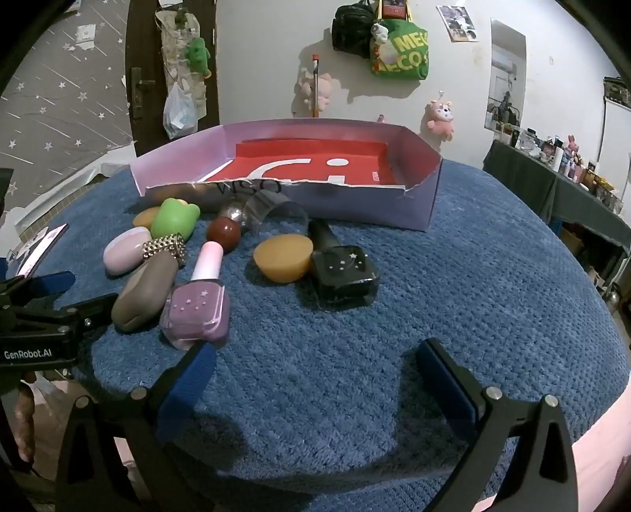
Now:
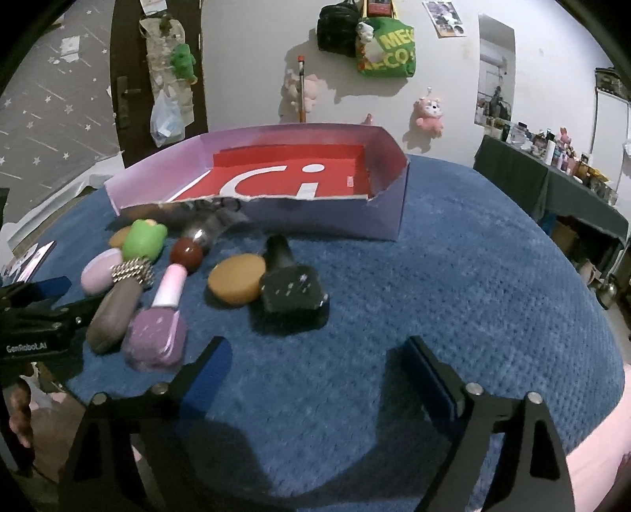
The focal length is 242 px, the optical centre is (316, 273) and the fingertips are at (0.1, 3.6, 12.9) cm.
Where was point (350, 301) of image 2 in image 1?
[392, 282]
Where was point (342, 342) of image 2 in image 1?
[390, 317]
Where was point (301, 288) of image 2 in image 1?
[353, 264]
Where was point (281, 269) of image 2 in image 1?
[329, 248]
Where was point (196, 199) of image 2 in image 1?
[234, 180]
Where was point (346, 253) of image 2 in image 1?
[382, 239]
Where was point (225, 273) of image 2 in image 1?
[271, 250]
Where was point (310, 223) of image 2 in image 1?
[346, 210]
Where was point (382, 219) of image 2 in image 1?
[416, 210]
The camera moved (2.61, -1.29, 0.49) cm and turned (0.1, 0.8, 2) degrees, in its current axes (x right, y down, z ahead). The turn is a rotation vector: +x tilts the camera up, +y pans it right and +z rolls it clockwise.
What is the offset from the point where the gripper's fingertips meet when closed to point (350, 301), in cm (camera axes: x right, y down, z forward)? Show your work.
In image 1: (392, 282)
Lens distortion: small
With the camera's turn undone = (392, 282) rotated by (-0.1, -0.8, -2) degrees = (389, 280)
Shift in x = 389 - 350 = 39 px
Pixels from centre = 389 - 316 = 73 px
Depth = (focal length * move right - pixels from centre * move ahead) / shift = (242 * 2.61 - 73 * 0.49) / 39 = (631.62 - 35.77) / 39 = 595.85 / 39 = 15.3 cm
Right of the camera = (x - centre x) * depth / focal length = (350 - 316) * 15.3 / 242 = 2.1 cm
Down from the camera = (y - centre y) * depth / focal length = (301 - 273) * 15.3 / 242 = 1.8 cm
Offset = (right, down, depth) - fingertips = (2.1, 1.8, 15.3) - (0.1, 3.6, 12.9) = (2.0, -1.8, 2.4) cm
Would closing now pinch that exact spot? no
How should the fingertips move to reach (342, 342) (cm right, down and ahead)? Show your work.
In image 1: (390, 317)
Lens distortion: small
With the camera's turn undone = (390, 317) rotated by (-0.1, -0.8, -2) degrees = (388, 315)
Shift in x = 388 - 342 = 46 px
Pixels from centre = 388 - 316 = 72 px
Depth = (focal length * move right - pixels from centre * move ahead) / shift = (242 * 2.61 - 72 * 0.49) / 46 = (631.62 - 35.28) / 46 = 596.34 / 46 = 13.0 cm
Right of the camera = (x - centre x) * depth / focal length = (342 - 316) * 13.0 / 242 = 1.4 cm
Down from the camera = (y - centre y) * depth / focal length = (342 - 273) * 13.0 / 242 = 3.7 cm
Offset = (right, down, depth) - fingertips = (1.4, 3.7, 13.0) - (0.1, 3.6, 12.9) = (1.3, 0.1, 0.1) cm
Would closing now pinch that exact spot? yes
